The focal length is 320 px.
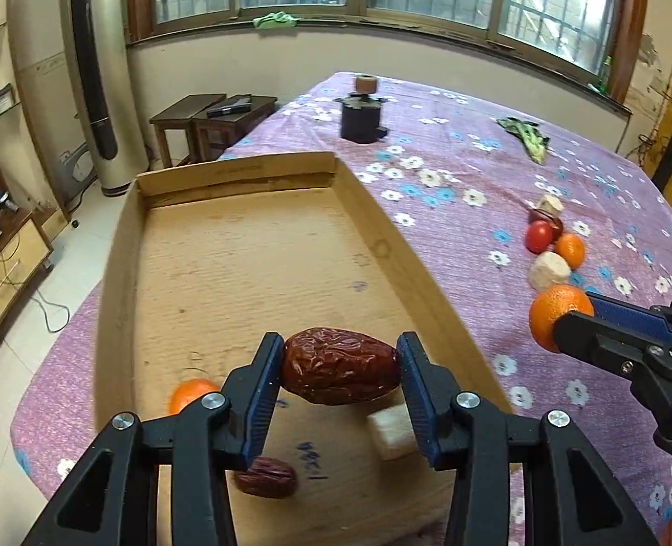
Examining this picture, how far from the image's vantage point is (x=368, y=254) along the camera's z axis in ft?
0.859

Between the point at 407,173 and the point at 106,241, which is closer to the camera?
the point at 407,173

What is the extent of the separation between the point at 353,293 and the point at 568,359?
0.611 feet

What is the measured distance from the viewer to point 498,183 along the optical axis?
0.361 metres

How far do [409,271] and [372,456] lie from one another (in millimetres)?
128

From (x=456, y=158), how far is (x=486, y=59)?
3.512 feet

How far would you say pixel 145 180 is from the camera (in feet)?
0.802

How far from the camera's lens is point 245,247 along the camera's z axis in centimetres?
24.7

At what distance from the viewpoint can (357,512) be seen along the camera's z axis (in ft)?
0.424

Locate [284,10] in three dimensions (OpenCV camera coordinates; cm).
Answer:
(-25.8, -128.0, 113.8)

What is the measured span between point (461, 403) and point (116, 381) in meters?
0.174

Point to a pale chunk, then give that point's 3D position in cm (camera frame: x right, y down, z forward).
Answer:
[389, 432], at (2.6, 7.8, 13.9)

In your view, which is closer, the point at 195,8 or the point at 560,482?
the point at 560,482

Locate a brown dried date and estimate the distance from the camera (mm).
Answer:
[341, 371], 103 mm

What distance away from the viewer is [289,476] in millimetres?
126

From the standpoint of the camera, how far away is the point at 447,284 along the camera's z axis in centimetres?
24.8

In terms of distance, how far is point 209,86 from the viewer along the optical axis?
138.9 centimetres

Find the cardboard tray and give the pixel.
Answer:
(252, 250)

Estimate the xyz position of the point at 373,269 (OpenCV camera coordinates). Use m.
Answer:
(0.030, -0.002, 0.251)

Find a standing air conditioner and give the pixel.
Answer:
[94, 76]

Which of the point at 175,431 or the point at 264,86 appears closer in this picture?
the point at 175,431
